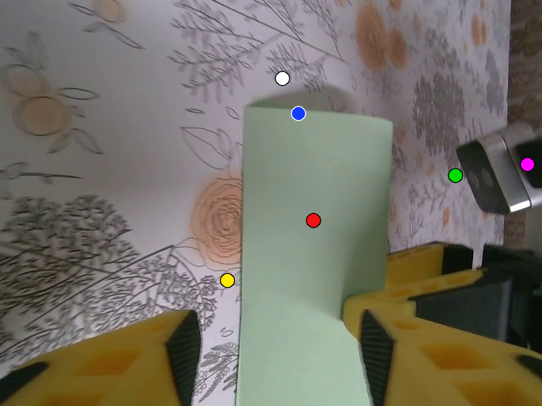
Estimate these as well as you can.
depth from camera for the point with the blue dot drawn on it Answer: 168 millimeters.
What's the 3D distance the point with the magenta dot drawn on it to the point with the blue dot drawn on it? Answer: 108 millimeters.
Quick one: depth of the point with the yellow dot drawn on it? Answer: 146 millimeters.
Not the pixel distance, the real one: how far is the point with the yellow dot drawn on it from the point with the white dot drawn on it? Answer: 103 millimeters.
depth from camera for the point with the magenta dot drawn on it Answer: 149 millimeters.
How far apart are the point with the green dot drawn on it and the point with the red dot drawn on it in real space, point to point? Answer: 278 millimeters.
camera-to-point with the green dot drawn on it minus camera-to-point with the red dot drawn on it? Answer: 203 millimeters.
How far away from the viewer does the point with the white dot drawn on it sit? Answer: 167 millimeters.
